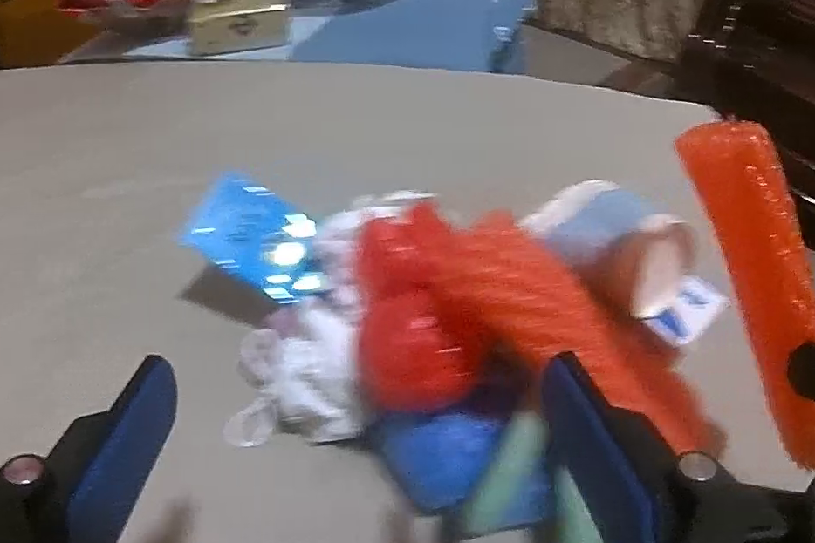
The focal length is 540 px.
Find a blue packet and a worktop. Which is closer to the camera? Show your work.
Blue packet: at (255, 235), depth ≈ 27.9 cm
Worktop: at (10, 231), depth ≈ 35.7 cm
Depths: 27.9 < 35.7
Closer to the camera: blue packet
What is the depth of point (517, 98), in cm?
49.3
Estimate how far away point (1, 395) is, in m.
0.24
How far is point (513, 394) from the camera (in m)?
0.19
